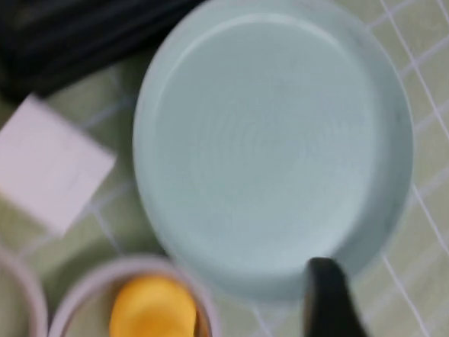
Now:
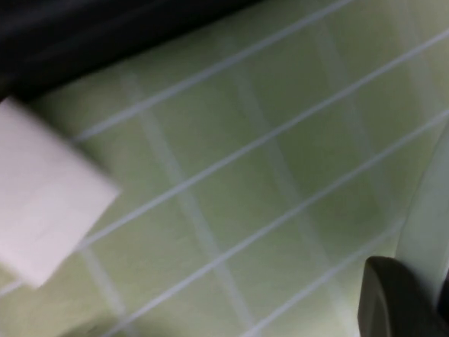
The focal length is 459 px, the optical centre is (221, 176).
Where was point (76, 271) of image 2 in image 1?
[89, 227]
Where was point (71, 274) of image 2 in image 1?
[85, 228]
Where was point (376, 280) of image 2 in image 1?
on the gripper
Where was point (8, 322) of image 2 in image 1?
[39, 266]
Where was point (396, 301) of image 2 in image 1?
on the gripper
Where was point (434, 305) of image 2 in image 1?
on the gripper
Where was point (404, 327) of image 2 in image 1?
on the gripper
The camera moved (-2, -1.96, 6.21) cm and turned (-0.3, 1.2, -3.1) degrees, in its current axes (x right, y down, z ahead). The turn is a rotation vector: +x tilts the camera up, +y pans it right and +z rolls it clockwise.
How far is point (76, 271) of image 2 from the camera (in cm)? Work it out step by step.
Match in image 1: (89, 227)
Lens distortion: small
With the camera's turn undone = (89, 227) rotated by (0.3, -1.2, 3.1) degrees = (76, 217)
Disparity in y = 217 − 271 = -54 px
Pixels from centre = 217 − 176 = 41 px
Depth = (focal length × move down − pixels from centre × move ahead) ÷ disparity = (459 × (-1.96) − 41 × 6.21) ÷ (-54) = (-899.64 − 254.61) ÷ (-54) = -1154.25 ÷ (-54) = 21.4 cm
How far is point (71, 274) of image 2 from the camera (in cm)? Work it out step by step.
Match in image 1: (85, 228)
Lens distortion: small
With the camera's turn undone = (85, 228) rotated by (0.3, -1.2, 3.1) degrees = (72, 218)
Disparity in y = 218 − 274 = -56 px
Pixels from centre = 218 − 176 = 42 px
Depth = (focal length × move down − pixels from centre × move ahead) ÷ disparity = (459 × (-1.96) − 42 × 6.21) ÷ (-56) = (-899.64 − 260.82) ÷ (-56) = -1160.46 ÷ (-56) = 20.7 cm
